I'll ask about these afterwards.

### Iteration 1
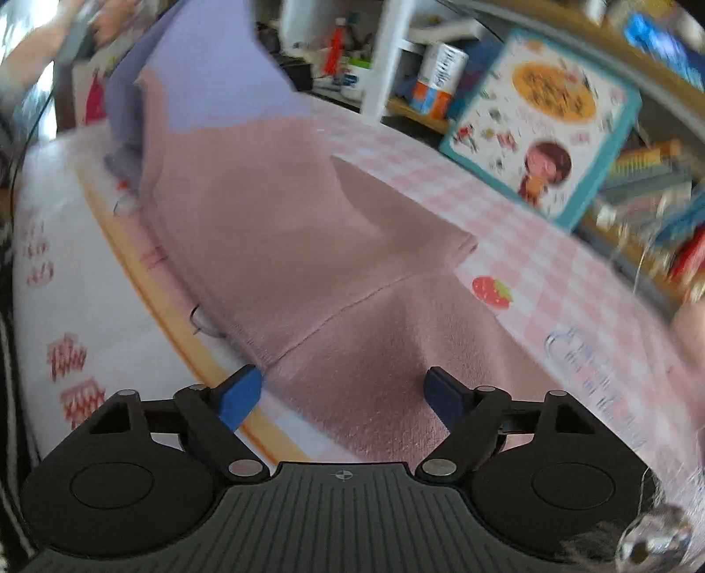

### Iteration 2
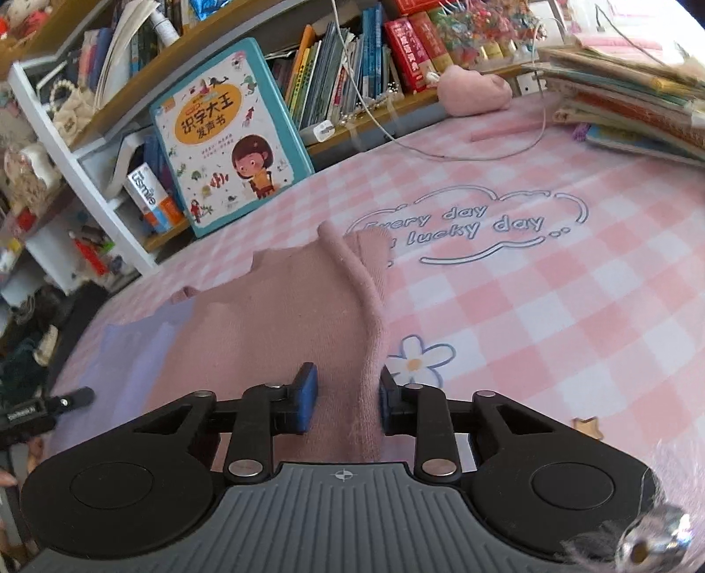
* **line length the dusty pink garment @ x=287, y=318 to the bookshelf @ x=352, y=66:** 49.5 cm
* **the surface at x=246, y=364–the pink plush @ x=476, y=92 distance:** 44.7 cm
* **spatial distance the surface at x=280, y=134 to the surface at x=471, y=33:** 36.7 cm
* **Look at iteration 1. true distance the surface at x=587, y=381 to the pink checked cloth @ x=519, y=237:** 17.5 cm
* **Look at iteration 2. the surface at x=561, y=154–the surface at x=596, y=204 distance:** 9.6 cm
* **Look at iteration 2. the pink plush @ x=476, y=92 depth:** 37.0 cm
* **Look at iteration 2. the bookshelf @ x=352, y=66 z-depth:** 46.8 cm
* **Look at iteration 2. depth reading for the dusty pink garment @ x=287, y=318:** 18.8 cm
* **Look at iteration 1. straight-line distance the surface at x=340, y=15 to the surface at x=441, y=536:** 113.3 cm
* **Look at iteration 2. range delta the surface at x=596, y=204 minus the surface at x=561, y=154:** -6.2 cm
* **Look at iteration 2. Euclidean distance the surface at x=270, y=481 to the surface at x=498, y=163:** 32.2 cm
